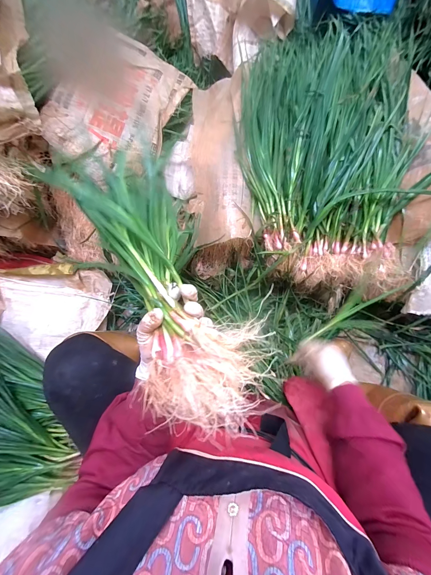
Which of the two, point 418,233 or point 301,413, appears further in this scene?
point 418,233

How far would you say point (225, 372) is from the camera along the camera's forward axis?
0.268m

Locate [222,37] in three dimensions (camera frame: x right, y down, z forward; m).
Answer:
(0.023, -0.804, 0.787)

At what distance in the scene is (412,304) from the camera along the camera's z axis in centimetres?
60.2

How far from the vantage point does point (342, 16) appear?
2.039ft

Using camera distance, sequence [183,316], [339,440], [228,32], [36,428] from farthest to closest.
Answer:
[228,32]
[36,428]
[339,440]
[183,316]

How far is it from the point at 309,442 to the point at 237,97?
0.841 m

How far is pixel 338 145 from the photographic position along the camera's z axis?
55.7 centimetres

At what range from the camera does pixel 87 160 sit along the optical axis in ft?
1.907

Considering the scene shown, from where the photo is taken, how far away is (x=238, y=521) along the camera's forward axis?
0.205m

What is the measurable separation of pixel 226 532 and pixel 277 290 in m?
0.614

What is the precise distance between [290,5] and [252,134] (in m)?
0.358

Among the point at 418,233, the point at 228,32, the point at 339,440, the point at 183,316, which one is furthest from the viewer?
the point at 228,32

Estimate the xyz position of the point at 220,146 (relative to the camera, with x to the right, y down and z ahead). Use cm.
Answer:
(1.2, -37.3, 64.7)

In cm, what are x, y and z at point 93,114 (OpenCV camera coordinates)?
(-31.5, -44.7, 63.1)

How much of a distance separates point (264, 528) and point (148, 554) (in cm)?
9.3

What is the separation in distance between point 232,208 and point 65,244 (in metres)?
0.525

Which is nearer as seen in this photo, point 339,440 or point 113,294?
point 339,440

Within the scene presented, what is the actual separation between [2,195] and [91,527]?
66.0cm

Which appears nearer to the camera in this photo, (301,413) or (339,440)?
(339,440)

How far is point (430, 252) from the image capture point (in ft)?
1.895

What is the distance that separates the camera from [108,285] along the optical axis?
0.767m

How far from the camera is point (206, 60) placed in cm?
84.2
